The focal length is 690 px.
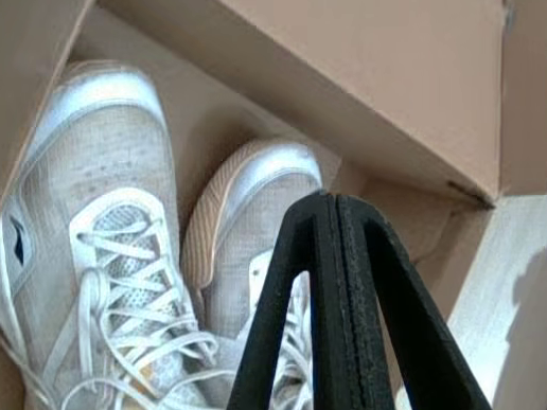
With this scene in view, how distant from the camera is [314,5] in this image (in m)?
0.351

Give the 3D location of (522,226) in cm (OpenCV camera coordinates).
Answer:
(24.7, 2.2, 68.7)

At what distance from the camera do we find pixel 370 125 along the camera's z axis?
0.406 m

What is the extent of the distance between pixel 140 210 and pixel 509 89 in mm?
269

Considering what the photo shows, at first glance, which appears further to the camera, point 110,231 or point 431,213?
point 431,213

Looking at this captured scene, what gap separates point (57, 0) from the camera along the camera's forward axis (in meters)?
0.270

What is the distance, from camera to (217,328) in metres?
0.415

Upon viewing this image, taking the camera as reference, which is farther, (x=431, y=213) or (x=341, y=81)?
(x=431, y=213)

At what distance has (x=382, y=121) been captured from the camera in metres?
0.391

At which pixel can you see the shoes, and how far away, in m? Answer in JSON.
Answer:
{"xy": [103, 280], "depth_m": 0.339}

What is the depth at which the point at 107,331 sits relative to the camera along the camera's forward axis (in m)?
0.341

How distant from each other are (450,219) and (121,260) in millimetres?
229

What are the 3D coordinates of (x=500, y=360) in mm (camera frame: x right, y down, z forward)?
(242, 167, 726)

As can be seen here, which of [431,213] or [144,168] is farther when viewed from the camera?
[431,213]

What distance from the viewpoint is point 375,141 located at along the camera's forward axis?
0.428 m

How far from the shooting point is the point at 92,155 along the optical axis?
13.14 inches

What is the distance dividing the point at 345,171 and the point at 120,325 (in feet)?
0.719

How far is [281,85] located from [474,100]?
0.138 metres
